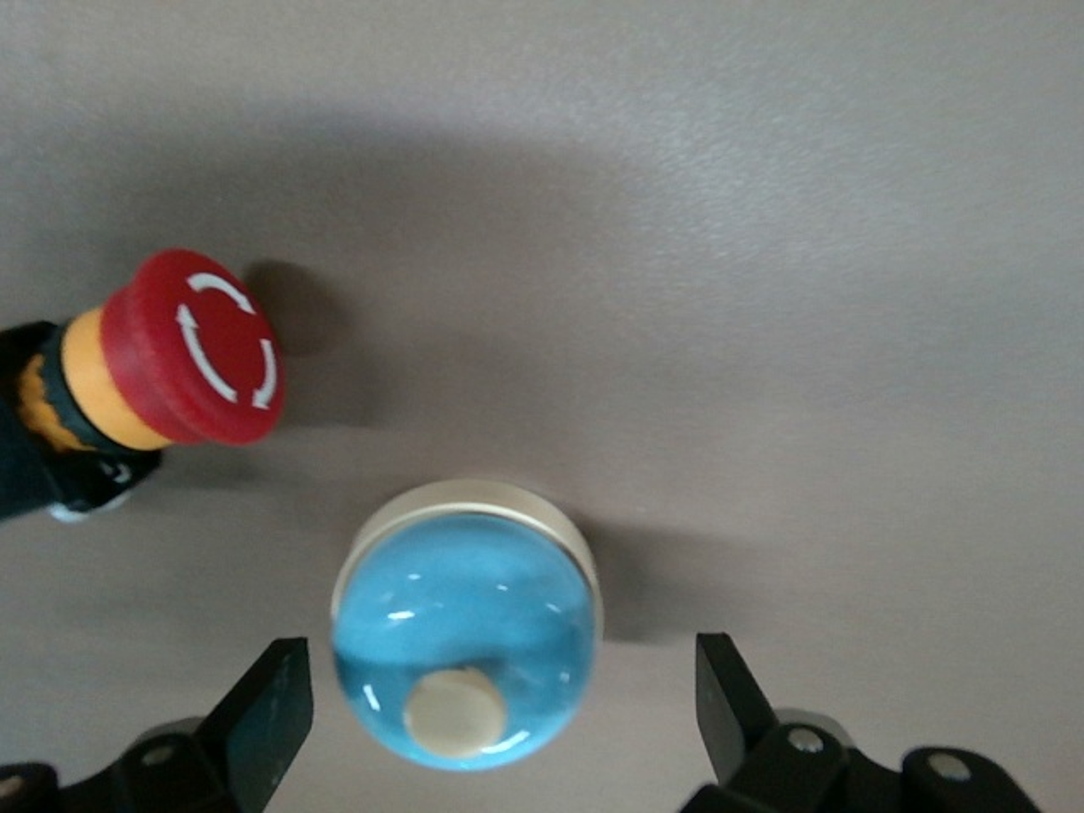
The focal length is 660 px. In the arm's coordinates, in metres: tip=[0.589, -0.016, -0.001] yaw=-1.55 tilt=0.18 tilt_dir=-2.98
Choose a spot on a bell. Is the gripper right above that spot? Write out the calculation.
Bell: at (466, 636)
Spot straight below the gripper: (502, 647)
Gap right in the image ≈ -0.005 m
Gap up in the image ≈ 0.024 m
Image right, in the arm's axes = (cos(yaw), sin(yaw)) = (cos(-1.55), sin(-1.55)) = (0.021, -1.000)
Image up, in the arm's axes = (-sin(yaw), cos(yaw)) = (1.000, 0.021)
Move = gap right · image right + gap up · image up = -0.005 · (0.021, -1.000) + 0.024 · (1.000, 0.021) = (0.024, 0.006) m
Target = tip + move = (0.589, -0.016) + (0.024, 0.006) = (0.613, -0.010) m
Length of the move = √(0.024² + 0.006²) = 0.025 m
Lined up (within 0.02 m)? 0.025 ≥ 0.02, so no
